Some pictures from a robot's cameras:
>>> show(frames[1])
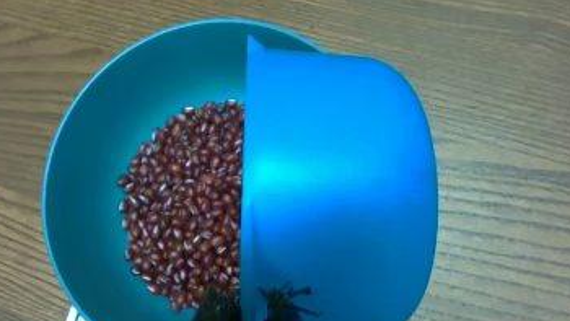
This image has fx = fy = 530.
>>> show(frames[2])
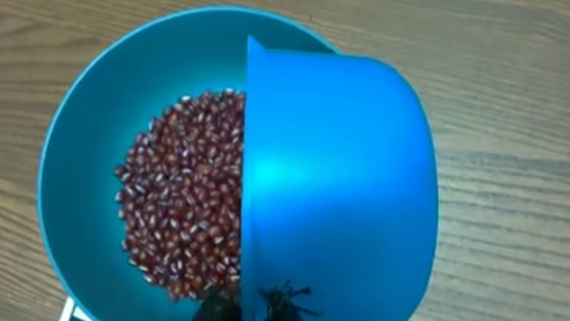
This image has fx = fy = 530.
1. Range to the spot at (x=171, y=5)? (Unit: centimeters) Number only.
38.2
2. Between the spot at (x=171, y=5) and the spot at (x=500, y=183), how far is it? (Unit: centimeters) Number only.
25.7
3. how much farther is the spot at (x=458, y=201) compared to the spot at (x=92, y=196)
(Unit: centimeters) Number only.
5.1
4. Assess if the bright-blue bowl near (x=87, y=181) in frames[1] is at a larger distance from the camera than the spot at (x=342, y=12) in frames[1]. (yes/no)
No.
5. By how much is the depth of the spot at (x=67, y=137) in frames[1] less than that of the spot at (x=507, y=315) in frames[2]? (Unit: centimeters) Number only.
5.6
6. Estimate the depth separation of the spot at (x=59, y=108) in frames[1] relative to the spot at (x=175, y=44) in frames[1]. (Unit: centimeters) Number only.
9.9
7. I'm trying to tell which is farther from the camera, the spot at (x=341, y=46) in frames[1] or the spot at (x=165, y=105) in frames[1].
spot at (x=341, y=46) in frames[1]
